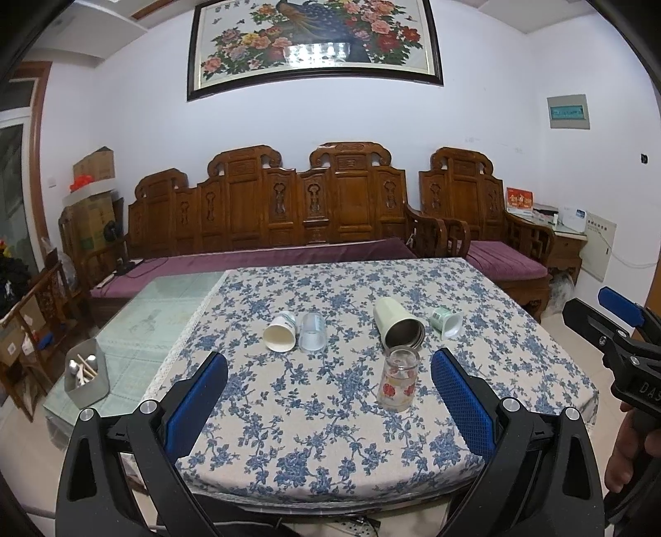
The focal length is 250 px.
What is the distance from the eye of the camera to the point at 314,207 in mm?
1559

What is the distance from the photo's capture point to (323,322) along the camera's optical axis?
0.565 m

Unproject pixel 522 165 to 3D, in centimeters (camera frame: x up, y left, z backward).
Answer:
(92.8, -154.9, -145.4)

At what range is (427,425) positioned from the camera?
34.3 centimetres

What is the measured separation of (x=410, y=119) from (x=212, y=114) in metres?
1.360

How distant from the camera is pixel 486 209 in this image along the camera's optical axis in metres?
1.539

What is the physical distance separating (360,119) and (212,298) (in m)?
1.409

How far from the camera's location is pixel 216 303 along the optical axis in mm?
734

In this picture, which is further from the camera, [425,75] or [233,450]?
[425,75]

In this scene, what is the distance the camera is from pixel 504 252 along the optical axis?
130.7 centimetres

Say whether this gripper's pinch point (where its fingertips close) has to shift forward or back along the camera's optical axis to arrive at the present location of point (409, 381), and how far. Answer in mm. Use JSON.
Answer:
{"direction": "forward", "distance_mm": 219}

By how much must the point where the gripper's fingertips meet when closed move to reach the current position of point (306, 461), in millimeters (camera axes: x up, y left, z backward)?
(-229, 34, -172)

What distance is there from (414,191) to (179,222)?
5.475ft

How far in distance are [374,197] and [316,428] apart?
4.760 ft

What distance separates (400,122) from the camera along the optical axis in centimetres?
141.1

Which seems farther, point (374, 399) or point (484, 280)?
point (484, 280)

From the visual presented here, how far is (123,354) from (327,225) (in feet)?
4.355

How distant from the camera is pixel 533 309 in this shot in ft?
3.872

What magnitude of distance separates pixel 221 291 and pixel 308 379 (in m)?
0.490

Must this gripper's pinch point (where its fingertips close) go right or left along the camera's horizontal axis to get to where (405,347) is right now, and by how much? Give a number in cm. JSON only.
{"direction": "right", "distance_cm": 12.0}

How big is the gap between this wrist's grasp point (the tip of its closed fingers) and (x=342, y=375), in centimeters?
36.9

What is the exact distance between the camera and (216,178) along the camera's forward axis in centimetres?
150.4

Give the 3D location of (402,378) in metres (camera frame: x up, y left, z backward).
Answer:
(-0.145, -0.106, -0.345)

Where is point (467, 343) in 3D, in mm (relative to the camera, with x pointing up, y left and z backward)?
(-146, -316, -514)

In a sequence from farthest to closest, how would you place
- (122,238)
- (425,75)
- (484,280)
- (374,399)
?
(122,238), (425,75), (484,280), (374,399)

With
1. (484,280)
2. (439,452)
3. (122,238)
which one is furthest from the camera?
(122,238)

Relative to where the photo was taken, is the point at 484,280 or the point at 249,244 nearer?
the point at 484,280
